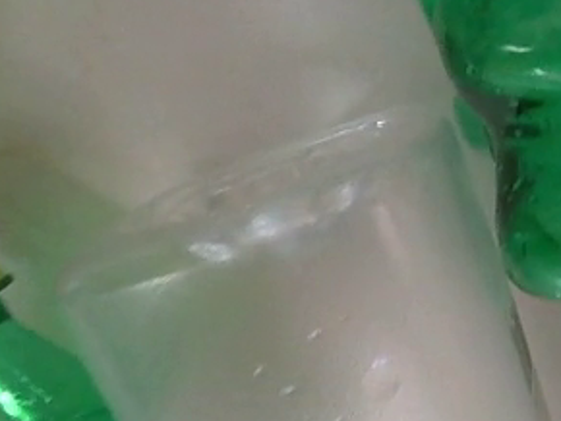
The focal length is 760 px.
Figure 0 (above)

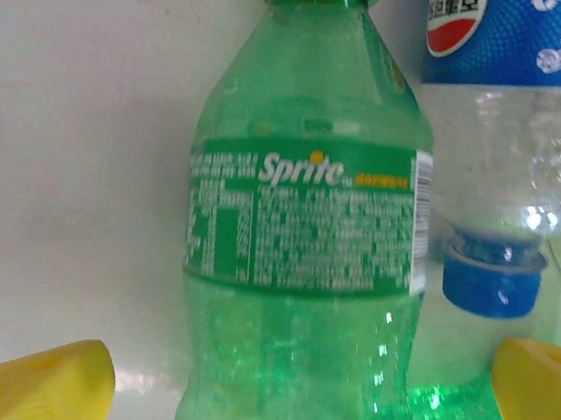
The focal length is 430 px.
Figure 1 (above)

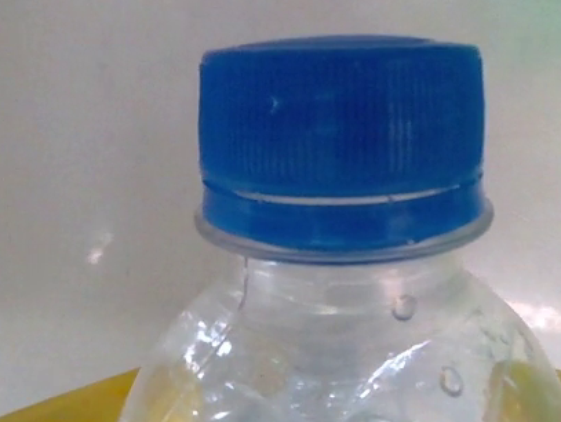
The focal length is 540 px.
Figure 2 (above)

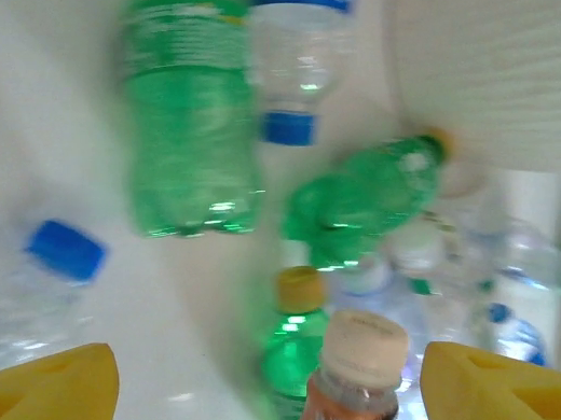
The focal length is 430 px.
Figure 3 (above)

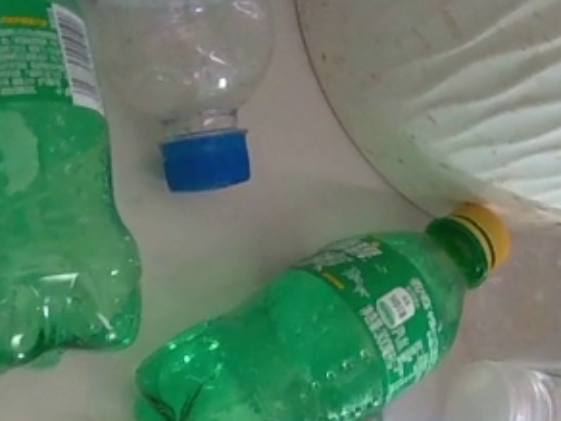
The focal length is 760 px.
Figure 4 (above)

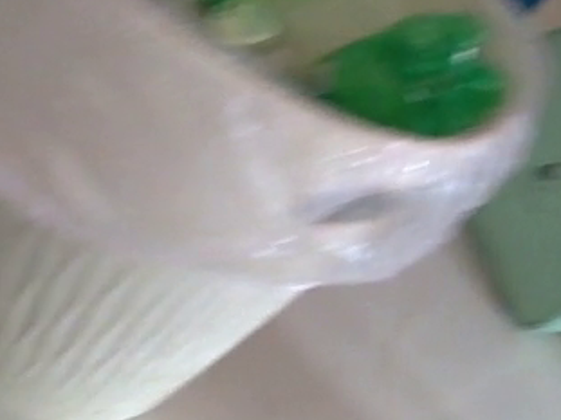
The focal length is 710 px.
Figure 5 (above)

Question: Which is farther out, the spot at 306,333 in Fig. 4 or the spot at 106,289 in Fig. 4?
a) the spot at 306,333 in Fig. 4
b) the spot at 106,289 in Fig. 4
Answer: a

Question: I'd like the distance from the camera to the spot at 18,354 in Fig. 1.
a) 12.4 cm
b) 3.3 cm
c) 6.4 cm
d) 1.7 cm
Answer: a

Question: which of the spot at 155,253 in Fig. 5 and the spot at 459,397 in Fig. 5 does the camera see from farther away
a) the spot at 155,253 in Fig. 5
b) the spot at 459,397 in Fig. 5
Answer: b

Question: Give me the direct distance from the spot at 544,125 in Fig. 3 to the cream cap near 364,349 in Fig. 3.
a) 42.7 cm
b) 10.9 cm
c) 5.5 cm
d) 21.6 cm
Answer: d

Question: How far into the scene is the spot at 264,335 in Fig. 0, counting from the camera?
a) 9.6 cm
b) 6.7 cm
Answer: a

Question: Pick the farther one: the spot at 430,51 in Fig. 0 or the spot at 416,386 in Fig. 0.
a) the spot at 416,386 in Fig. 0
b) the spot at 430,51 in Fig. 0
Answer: b

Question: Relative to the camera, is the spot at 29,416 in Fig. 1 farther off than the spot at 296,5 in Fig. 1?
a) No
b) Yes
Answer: a

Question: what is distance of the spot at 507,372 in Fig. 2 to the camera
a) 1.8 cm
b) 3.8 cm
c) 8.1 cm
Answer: c

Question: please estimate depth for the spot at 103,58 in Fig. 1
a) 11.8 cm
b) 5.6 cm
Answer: a

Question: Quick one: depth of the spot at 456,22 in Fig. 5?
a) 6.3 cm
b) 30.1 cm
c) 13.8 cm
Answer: b

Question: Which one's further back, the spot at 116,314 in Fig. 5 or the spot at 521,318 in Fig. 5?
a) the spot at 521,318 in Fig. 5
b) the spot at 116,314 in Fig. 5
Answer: a

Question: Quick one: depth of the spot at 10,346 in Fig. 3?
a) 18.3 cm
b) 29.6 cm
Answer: a

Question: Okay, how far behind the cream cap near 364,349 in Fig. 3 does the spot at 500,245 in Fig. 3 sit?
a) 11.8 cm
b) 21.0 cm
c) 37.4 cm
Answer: b

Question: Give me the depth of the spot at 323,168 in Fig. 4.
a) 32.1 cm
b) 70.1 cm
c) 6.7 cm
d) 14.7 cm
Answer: a

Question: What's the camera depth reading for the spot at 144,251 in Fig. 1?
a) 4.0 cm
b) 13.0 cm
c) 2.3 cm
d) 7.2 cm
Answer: b

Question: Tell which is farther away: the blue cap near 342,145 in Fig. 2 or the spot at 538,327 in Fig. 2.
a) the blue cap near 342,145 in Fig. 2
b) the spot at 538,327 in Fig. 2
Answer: b

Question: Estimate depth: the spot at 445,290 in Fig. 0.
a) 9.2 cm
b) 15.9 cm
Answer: a

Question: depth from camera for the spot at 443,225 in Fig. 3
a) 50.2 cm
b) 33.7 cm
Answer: b

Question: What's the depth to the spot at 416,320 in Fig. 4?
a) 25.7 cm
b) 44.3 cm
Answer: a

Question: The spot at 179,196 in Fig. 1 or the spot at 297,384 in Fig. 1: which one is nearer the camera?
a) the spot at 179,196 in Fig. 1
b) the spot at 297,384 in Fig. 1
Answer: b

